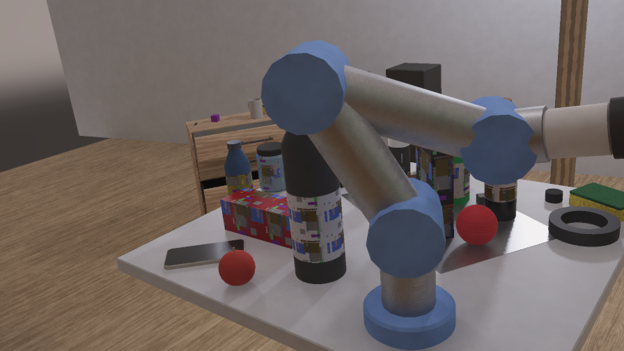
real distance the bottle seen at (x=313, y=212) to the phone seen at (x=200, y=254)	11.1 inches.
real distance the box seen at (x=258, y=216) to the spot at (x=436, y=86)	74.1 inches.
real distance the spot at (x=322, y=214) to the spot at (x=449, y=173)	10.1 inches.
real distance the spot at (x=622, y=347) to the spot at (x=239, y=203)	66.8 inches.
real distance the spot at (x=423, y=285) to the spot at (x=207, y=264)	17.2 inches.
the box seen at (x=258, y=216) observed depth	42.1 inches.
